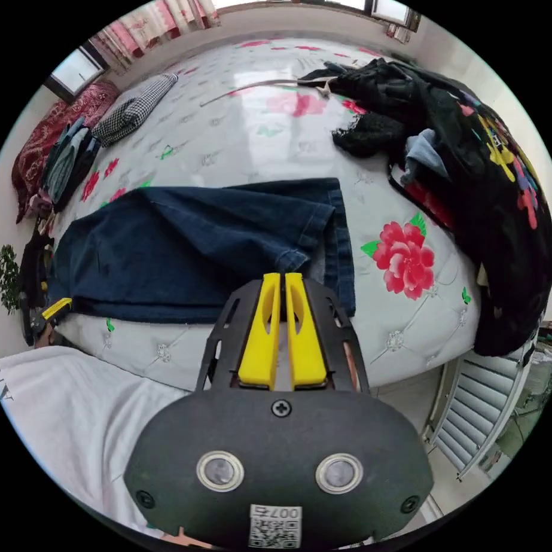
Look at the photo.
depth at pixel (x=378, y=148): 24 cm
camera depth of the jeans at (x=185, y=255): 28 cm
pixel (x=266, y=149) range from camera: 29 cm
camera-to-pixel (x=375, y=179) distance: 27 cm
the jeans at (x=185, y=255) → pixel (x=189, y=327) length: 13 cm
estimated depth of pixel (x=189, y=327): 26 cm
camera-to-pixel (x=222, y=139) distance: 30 cm
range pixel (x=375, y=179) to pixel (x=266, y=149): 23 cm
